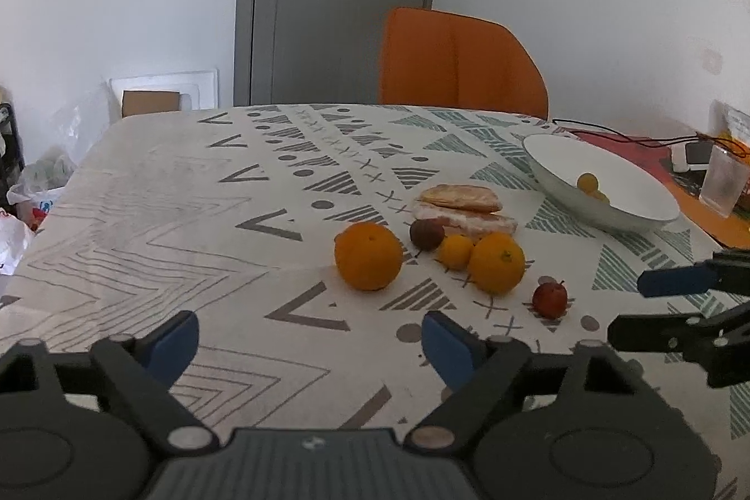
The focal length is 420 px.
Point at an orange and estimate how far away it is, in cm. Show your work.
Location: (367, 250)
Endpoints: (334, 256), (403, 256)
Size in the image = 403 - 334 = 69 px
Physical size ~ 4.1 cm
Distance = focal length * physical size / size in the image = 420 * 4.1 / 69 = 25.0 cm
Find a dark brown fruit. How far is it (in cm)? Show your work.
Location: (426, 232)
Endpoints: (409, 235), (444, 235)
Size in the image = 444 - 409 = 35 px
Physical size ~ 2.5 cm
Distance = focal length * physical size / size in the image = 420 * 2.5 / 35 = 30.0 cm
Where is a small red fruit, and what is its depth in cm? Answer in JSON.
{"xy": [550, 297], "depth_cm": 23.3}
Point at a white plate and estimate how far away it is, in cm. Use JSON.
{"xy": [643, 204], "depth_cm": 36.9}
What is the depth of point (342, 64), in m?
1.747
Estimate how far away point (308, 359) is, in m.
0.202
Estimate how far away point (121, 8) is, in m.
1.366
